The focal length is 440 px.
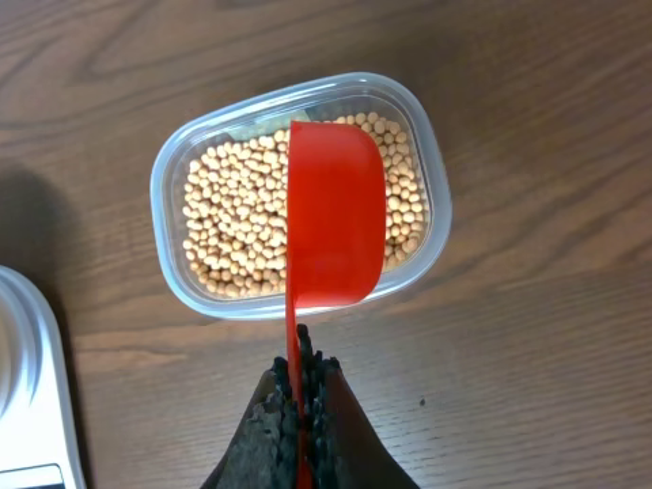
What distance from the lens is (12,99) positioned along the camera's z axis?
36.0cm

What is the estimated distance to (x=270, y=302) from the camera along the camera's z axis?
0.771 ft

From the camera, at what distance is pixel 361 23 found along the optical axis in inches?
12.24

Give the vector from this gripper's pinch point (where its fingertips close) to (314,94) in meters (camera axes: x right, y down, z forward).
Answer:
(0.002, -0.116, 0.145)

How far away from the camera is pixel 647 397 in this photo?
0.264m

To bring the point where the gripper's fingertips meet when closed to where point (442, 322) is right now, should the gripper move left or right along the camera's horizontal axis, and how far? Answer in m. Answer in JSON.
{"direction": "right", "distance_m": 0.081}

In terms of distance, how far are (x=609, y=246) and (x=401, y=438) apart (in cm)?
17.1

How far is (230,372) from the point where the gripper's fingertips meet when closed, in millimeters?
229

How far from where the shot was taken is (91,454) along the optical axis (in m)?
0.323

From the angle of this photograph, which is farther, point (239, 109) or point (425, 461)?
point (425, 461)

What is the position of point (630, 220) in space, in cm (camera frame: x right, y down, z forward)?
(17.9, -1.4, 27.3)

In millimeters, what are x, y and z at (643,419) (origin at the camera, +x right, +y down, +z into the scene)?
(178, 99, 263)

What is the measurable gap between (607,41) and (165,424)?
0.390m

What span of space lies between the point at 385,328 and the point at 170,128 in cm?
21.8

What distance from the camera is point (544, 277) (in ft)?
0.915

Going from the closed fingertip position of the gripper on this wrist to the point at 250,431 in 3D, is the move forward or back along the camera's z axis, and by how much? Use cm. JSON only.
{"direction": "back", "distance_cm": 2.3}

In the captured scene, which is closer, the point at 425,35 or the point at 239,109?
the point at 239,109

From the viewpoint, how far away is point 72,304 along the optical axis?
33.5 centimetres

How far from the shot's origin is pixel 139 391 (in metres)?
0.320

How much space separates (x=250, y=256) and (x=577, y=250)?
0.196 meters

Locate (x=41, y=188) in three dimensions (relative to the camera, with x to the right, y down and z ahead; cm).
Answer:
(-23.8, -4.7, 34.8)

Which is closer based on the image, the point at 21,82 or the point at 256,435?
the point at 256,435

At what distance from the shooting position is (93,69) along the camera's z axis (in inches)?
13.69

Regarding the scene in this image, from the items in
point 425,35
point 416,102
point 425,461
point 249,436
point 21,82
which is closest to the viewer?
point 249,436

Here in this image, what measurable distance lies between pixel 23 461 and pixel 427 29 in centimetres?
42.6

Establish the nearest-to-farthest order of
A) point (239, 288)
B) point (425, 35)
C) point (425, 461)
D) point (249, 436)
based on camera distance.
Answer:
point (249, 436), point (239, 288), point (425, 461), point (425, 35)

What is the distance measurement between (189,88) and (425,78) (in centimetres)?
17.5
